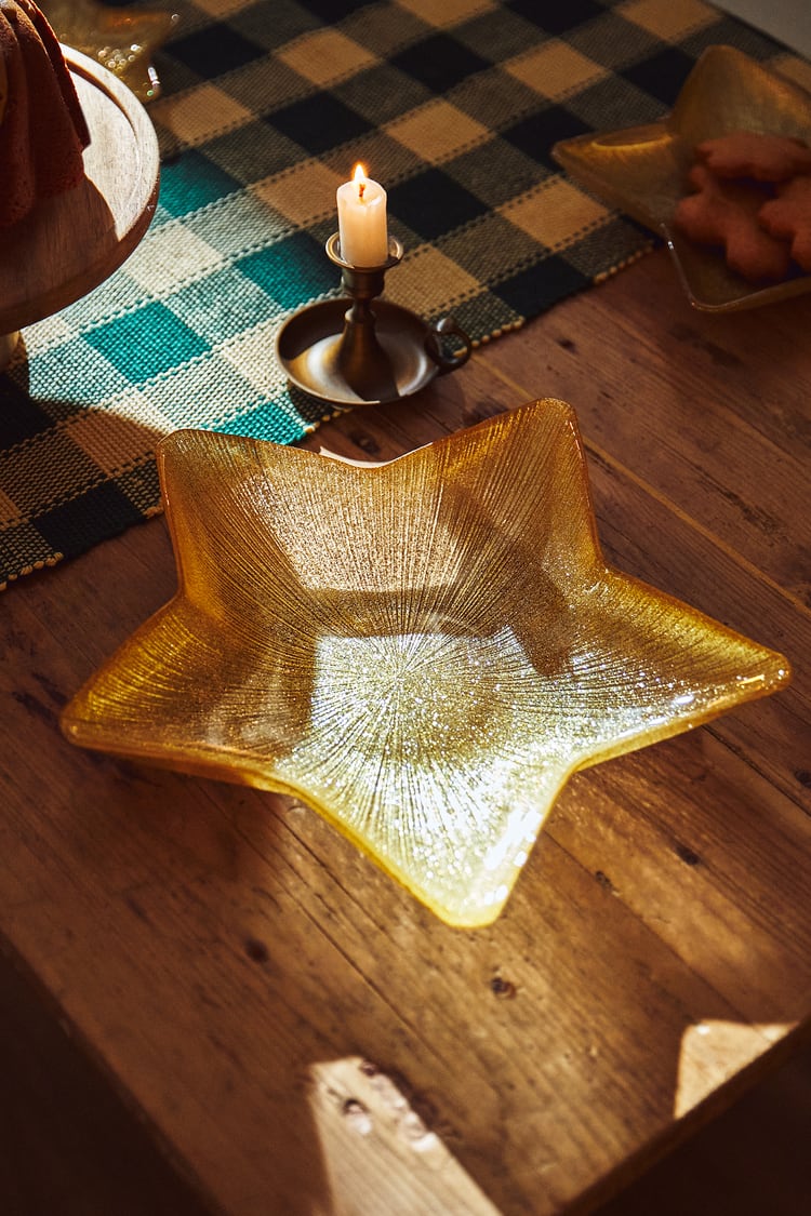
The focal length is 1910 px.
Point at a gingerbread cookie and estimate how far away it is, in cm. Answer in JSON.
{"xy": [732, 225], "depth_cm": 102.0}
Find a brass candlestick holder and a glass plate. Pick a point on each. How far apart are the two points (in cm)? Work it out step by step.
Brass candlestick holder: pixel (363, 342), depth: about 97.1 cm
Glass plate: pixel (408, 643), depth: about 83.3 cm
Gap in the image plane: about 15.2 cm
Depth gap = 97.1 - 83.3 = 13.8 cm
Distance = sqrt(gap in the image plane^2 + depth gap^2) = sqrt(15.2^2 + 13.8^2) = 20.5 cm
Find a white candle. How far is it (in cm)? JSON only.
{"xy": [362, 222], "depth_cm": 91.0}
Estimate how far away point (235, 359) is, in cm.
100.5
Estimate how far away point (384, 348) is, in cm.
98.6
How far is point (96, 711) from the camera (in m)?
0.76
